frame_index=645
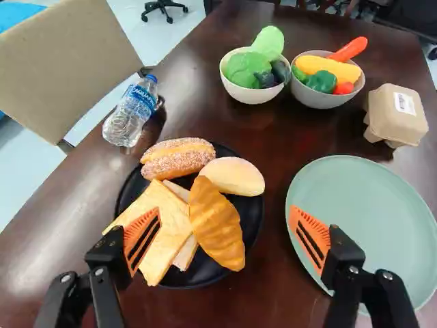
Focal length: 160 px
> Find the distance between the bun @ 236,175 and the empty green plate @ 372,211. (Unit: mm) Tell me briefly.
About 253 millimeters, straight-line.
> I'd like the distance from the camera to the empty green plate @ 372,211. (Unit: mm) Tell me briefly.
About 284 millimeters.
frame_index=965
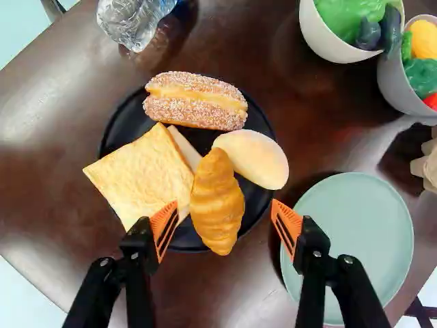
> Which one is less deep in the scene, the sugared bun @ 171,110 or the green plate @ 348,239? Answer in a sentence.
The sugared bun is closest.
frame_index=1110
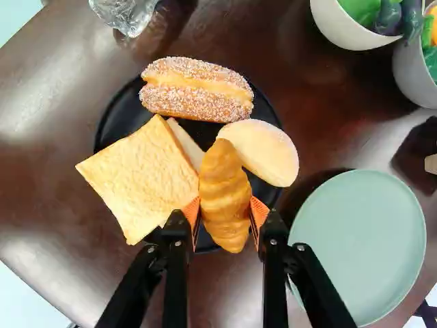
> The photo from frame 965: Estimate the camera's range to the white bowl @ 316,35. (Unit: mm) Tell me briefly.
238 millimeters or so.
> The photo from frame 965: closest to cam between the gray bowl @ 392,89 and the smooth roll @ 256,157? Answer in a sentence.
The smooth roll is the nearer one.
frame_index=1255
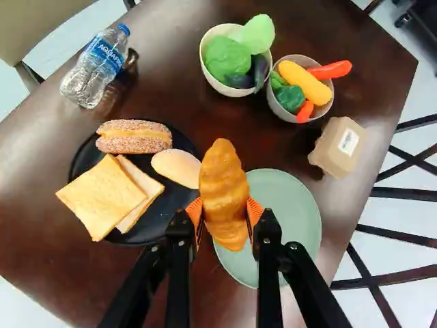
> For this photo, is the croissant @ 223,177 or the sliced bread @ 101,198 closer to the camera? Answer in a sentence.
That would be the croissant.
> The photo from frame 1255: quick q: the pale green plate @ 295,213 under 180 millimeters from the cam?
no
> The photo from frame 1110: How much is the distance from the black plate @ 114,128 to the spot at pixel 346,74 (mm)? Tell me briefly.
Approximately 361 millimeters.
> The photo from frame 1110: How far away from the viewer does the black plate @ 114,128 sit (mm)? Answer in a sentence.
The camera is 211 millimeters from the black plate @ 114,128.
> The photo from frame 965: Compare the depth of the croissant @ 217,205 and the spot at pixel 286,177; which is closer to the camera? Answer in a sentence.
The croissant @ 217,205 is in front.
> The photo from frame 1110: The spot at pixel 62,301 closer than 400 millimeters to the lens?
yes
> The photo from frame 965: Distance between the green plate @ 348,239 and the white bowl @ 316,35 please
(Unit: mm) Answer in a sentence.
I'd say 332 millimeters.
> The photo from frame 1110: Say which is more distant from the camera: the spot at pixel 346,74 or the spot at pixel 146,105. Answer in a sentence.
The more distant is the spot at pixel 346,74.
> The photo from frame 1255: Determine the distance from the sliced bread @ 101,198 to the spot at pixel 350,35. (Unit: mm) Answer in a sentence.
I'd say 846 millimeters.
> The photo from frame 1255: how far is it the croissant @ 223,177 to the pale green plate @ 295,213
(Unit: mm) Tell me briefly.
Estimated: 294 millimeters.
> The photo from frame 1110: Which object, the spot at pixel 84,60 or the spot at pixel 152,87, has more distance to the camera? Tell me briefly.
Looks like the spot at pixel 84,60.
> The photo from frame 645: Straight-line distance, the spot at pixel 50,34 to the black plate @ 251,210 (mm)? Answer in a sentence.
I get 703 millimeters.
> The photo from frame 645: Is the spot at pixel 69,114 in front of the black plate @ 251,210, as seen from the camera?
no
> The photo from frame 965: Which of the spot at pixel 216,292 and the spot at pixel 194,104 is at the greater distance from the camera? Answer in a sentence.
The spot at pixel 216,292, it's more distant.
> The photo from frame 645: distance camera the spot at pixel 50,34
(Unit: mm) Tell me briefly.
Somewhere near 422 millimeters.
